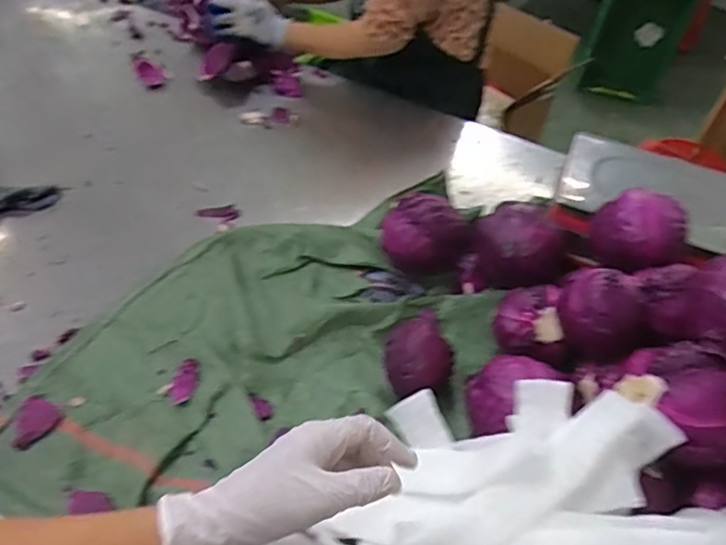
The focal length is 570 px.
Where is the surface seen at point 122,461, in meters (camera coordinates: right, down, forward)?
(-0.273, 0.215, 0.645)

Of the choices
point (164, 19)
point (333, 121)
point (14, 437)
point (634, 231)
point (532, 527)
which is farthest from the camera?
point (164, 19)

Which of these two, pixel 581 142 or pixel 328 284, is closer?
pixel 328 284

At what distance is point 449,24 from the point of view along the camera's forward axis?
1268mm

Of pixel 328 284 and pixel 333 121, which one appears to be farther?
pixel 333 121

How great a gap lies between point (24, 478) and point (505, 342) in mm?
575

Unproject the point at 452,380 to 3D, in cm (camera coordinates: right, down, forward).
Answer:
(11.3, 13.6, 71.6)

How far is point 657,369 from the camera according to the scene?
540 millimetres

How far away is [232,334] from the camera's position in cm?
75.9

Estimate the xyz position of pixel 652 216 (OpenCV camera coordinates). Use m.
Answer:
(0.370, -0.071, 0.727)

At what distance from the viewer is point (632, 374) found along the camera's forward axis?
1.832 ft

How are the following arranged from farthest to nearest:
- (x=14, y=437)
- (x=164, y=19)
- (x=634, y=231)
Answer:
(x=164, y=19)
(x=634, y=231)
(x=14, y=437)

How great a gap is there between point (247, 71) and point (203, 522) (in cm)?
116.5

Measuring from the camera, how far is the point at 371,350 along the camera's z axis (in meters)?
0.788

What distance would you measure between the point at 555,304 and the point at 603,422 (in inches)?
7.89

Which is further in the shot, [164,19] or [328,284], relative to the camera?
[164,19]

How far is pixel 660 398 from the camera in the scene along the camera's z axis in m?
0.527

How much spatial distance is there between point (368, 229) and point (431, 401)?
361 mm

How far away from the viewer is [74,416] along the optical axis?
683mm

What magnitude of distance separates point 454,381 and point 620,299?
221mm

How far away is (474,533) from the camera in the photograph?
51.1cm

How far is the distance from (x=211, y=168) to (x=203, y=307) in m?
0.318

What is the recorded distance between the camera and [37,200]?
3.419ft
